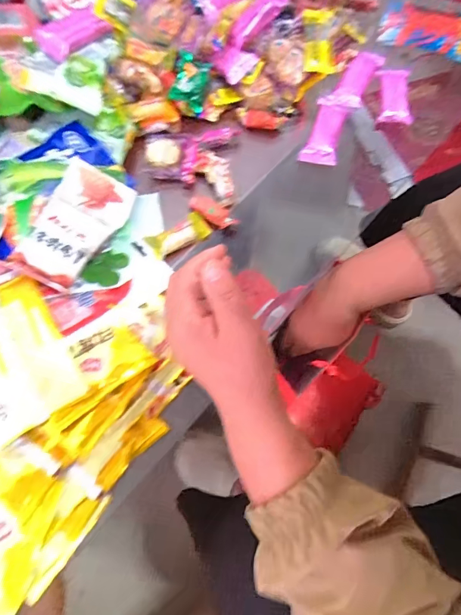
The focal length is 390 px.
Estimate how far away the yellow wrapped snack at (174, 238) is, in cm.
44.4
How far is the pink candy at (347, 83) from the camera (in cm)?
51.6
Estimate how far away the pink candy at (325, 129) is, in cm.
49.6
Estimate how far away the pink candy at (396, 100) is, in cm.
51.3
